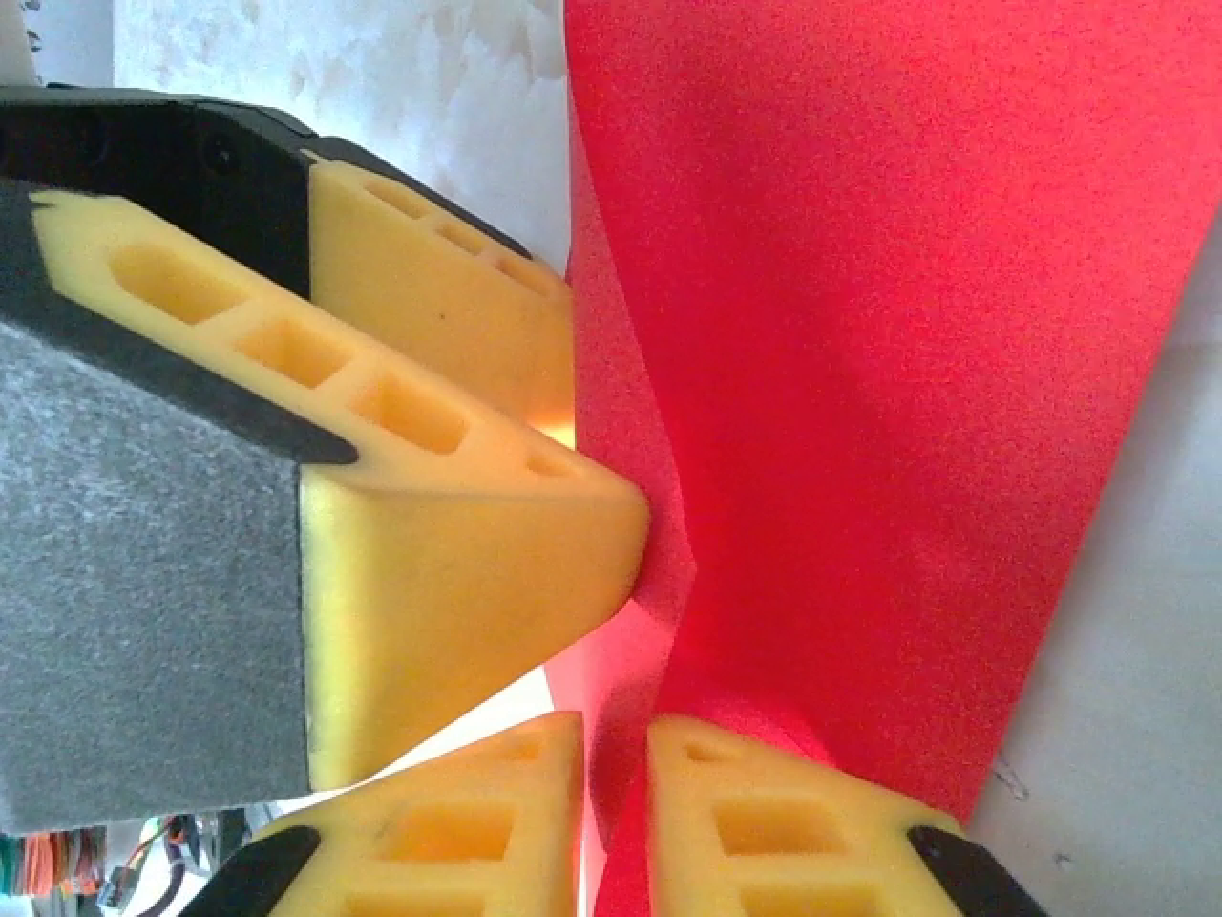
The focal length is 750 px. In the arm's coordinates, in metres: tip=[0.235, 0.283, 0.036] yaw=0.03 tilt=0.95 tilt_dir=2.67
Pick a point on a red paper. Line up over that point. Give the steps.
Red paper: at (905, 228)
Going straight down, the gripper lands at: (746, 705)
Offset right in the picture ~ 0.024 m
Offset up in the picture ~ 0.063 m
Picture right, in the arm's axes = (cos(yaw), sin(yaw)) = (cos(0.03), sin(0.03)) = (1.000, 0.030)
Picture up, in the arm's axes = (-sin(yaw), cos(yaw)) = (-0.030, 1.000)
Move = offset right * picture right + offset up * picture up = 0.024 * (1.000, 0.030) + 0.063 * (-0.030, 1.000) = (0.022, 0.064) m
Target = tip + move = (0.235, 0.283) + (0.022, 0.064) = (0.257, 0.347) m
Length of the move = sqrt(0.022**2 + 0.064**2) = 0.068 m
Lined up to begin with (within 0.02 m)? 0.068 >= 0.02, so no
